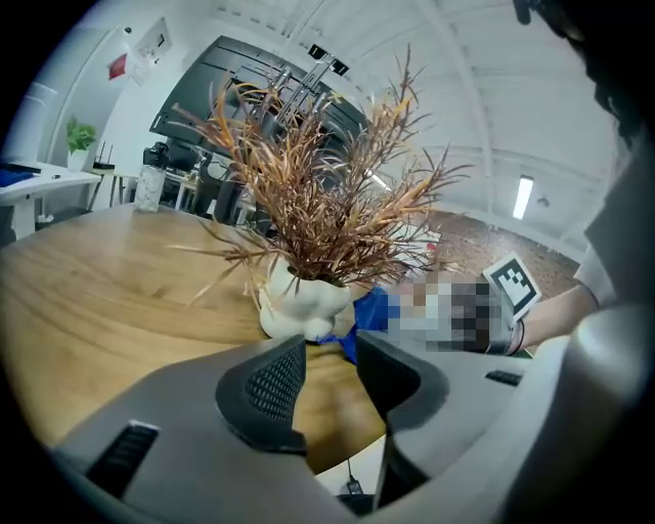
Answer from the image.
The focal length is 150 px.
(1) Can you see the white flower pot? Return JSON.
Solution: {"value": true}
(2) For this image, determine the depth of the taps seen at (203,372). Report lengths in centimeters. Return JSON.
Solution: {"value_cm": null}
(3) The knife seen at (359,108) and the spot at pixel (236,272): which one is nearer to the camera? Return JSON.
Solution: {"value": null}
